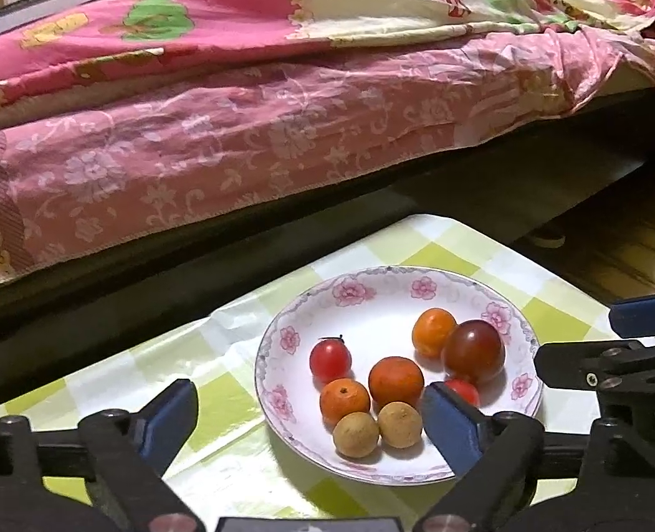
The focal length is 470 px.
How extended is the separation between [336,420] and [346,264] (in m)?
0.167

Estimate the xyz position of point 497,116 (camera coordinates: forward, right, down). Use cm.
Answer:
(48.8, 19.5, -17.2)

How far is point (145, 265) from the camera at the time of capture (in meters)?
0.342

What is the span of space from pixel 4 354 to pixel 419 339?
30.3 centimetres

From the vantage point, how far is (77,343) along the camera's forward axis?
31.6 cm

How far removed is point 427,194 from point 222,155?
218 millimetres

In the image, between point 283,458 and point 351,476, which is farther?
point 283,458

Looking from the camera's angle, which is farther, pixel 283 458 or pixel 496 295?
pixel 496 295

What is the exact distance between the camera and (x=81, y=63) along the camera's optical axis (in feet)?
0.983

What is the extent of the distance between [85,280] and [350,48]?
319 mm

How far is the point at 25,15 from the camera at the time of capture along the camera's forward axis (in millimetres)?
1897

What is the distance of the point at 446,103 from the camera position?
0.442 m

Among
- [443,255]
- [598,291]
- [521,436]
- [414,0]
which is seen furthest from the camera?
[598,291]

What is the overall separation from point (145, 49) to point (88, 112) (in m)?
0.083

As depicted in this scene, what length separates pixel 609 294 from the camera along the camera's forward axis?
2.455 feet

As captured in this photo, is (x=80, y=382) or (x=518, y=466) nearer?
(x=518, y=466)

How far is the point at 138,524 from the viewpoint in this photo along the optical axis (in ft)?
0.187

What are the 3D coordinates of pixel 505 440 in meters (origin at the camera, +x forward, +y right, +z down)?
(0.086, 0.037, 0.036)

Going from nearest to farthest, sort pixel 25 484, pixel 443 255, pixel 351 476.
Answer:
pixel 25 484
pixel 351 476
pixel 443 255

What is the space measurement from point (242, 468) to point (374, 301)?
157 mm

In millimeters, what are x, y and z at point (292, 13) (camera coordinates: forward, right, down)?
(423, -33, -259)

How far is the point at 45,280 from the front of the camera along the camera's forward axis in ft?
1.006

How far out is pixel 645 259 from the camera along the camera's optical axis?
817mm
